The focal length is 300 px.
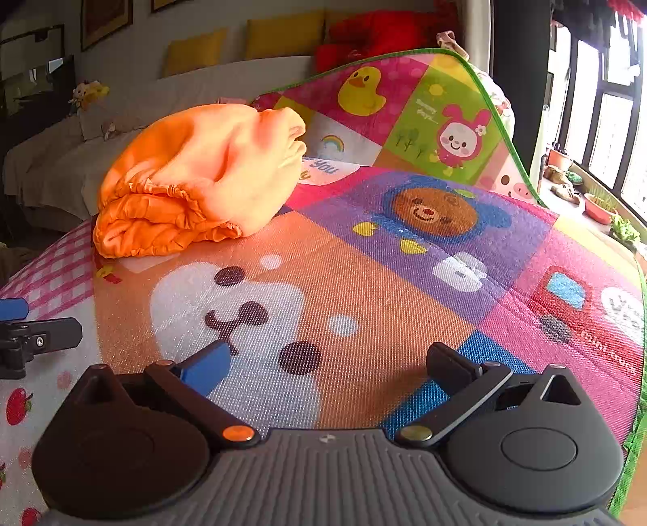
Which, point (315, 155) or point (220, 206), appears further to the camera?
point (315, 155)

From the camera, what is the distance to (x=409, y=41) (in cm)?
74.5

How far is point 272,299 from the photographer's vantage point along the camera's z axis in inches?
7.25

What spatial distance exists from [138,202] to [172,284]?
71 mm

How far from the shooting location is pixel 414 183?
30.6cm

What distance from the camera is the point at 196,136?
8.60 inches

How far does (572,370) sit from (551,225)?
189 millimetres

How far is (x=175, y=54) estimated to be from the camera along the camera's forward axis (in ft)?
3.896

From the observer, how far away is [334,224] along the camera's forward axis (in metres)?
0.255

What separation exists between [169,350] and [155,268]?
0.087 metres

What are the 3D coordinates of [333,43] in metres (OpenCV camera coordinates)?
(0.024, -0.911, 0.944)

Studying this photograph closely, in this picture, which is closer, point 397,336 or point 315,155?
point 397,336

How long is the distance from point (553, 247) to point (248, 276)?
0.887 ft

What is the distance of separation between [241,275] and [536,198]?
0.538 meters

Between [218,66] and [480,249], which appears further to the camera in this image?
[218,66]

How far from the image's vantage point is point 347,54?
2.864ft

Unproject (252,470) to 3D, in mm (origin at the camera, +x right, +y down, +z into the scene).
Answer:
(-14, 36, 45)

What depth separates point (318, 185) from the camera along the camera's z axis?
321 millimetres

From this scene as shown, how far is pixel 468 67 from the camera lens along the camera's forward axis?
413 mm

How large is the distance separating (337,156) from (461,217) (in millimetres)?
386

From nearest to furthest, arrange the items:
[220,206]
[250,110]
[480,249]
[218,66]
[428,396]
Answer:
[428,396] → [220,206] → [480,249] → [250,110] → [218,66]

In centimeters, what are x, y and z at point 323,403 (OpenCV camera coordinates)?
(-0.2, 6.0, 13.0)

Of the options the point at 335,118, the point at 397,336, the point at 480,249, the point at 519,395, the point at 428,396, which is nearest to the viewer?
the point at 519,395
